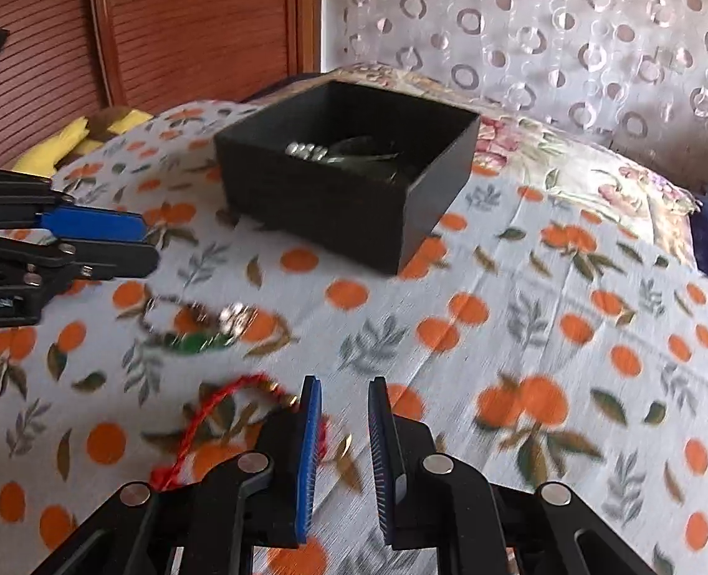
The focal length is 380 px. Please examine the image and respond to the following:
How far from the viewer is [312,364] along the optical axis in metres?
0.167

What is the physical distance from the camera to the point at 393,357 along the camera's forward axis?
170 mm

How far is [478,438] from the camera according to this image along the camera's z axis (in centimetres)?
14.3

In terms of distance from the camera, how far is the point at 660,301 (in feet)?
0.642

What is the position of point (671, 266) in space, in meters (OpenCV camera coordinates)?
(0.243, -0.017, 0.219)

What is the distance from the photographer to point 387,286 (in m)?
0.200

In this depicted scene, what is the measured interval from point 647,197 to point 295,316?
3.733 feet

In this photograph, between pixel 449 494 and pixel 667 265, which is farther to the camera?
pixel 667 265

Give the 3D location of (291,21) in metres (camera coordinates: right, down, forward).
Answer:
(-0.212, -0.933, 1.096)

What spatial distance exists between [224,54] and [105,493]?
1.171 meters

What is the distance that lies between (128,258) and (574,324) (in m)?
0.227

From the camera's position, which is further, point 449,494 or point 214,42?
point 214,42

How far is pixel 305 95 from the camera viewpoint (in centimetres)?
25.9

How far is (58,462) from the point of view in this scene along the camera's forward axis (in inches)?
4.77

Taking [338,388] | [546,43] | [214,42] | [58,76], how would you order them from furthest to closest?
1. [546,43]
2. [214,42]
3. [58,76]
4. [338,388]

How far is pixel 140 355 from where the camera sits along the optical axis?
16.5 centimetres

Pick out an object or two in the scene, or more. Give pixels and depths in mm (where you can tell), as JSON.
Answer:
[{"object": "red cord", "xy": [196, 423]}, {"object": "box", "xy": [346, 185], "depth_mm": 177}]

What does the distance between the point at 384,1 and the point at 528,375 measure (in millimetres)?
2231
